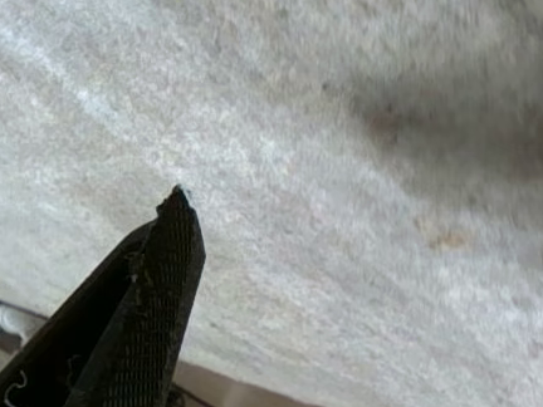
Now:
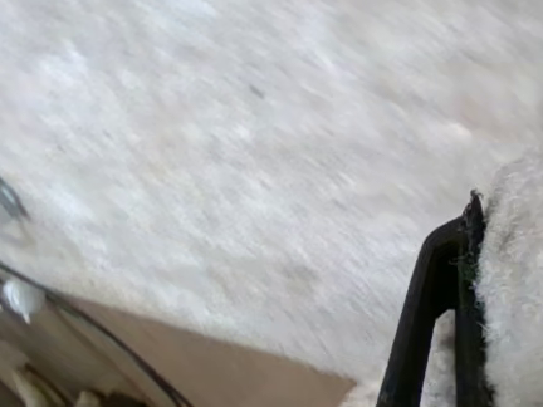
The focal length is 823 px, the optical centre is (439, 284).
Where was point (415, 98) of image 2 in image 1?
[12, 184]
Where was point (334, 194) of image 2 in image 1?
[57, 247]
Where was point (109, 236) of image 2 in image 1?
[7, 275]
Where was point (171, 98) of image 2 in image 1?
out of view
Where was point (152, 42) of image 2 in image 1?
out of view
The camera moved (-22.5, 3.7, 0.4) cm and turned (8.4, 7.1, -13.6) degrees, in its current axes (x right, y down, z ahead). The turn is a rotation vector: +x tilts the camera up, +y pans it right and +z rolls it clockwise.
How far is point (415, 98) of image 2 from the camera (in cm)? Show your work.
In image 1: (12, 184)
Lens distortion: small
Corrected for the turn = (12, 184) rotated by (-8.4, -7.1, 13.6) degrees = (-93, 186)
Disparity in x = -93 - 415 = -508 px
Pixels from centre = -93 - 439 = -532 px
Depth = (focal length · move right - pixels from centre · move ahead) / disparity = (823 · (-22.5) - (-532) · 0.4) / (-508) = (-18517.5 - (-212.8)) / (-508) = -18304.7 / (-508) = 36.0 cm
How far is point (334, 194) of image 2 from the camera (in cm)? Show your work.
In image 1: (57, 247)
Lens distortion: small
Corrected for the turn = (57, 247) rotated by (-8.4, -7.1, 13.6) degrees = (-66, 261)
Disparity in x = -66 - 334 = -400 px
Pixels from centre = -66 - 439 = -505 px
Depth = (focal length · move right - pixels from centre · move ahead) / disparity = (823 · (-22.5) - (-505) · 0.4) / (-400) = (-18517.5 - (-202)) / (-400) = -18315.5 / (-400) = 45.8 cm
